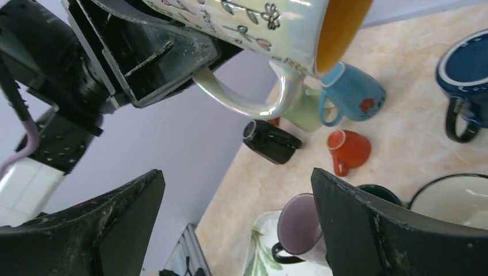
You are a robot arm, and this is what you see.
Prompt: Given the handle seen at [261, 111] and the leaf-print tray seen at [263, 234], which one is farther from the end-effector's fingertips?
Response: leaf-print tray

Prompt: which direction in depth does the blue mug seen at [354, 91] travel to get to the handle: farther from the camera or closer to it?
Response: closer

Prompt: Pick the blue mug as your reference: is the handle to the left or to the right in the frame?
Response: left

Prompt: From the leaf-print tray seen at [263, 234], is the blue mug down or up in the frame?
Response: up

